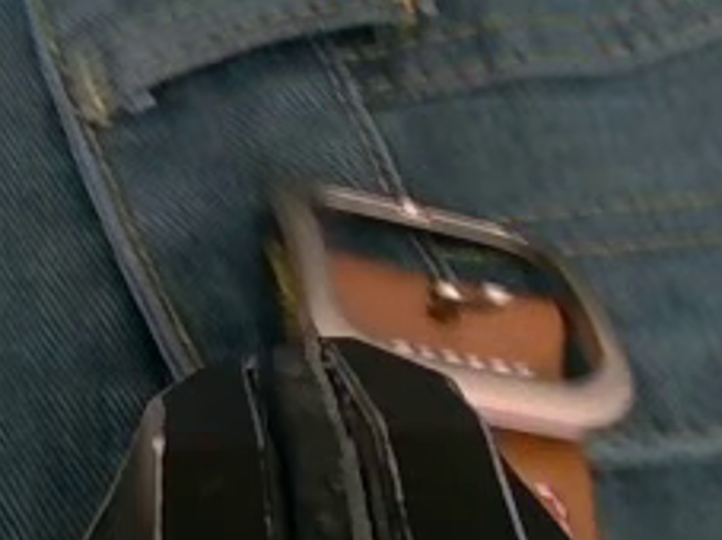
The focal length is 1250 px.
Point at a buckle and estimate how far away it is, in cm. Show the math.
Position in the image: (516, 398)
Endpoints: (276, 210), (632, 394)
Size in pixels = √((632 - 276)² + (394 - 210)²) = 401 px
Actual size ≈ 3.6 cm
Distance from the camera = focal length · actual size / size in pixels = 1250 · 3.6 / 401 = 11.2 cm
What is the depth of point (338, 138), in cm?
13.0
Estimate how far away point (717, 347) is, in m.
0.120
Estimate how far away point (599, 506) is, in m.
0.113
